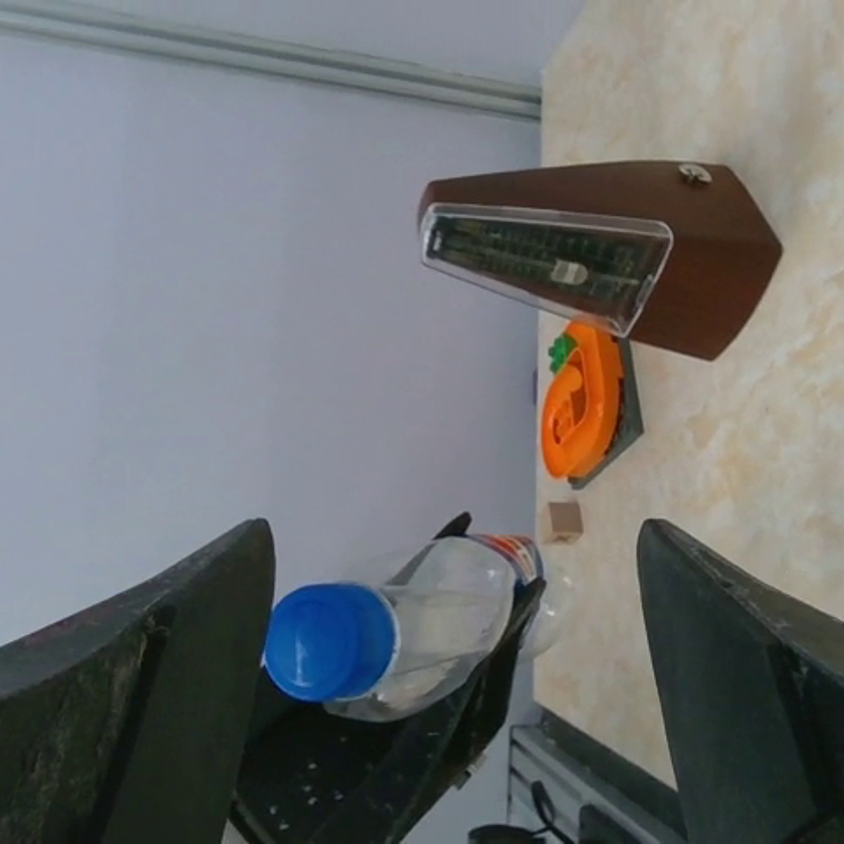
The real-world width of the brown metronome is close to 9.9 centimeters.
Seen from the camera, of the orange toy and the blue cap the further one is the orange toy.
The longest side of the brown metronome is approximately 20.5 centimeters.
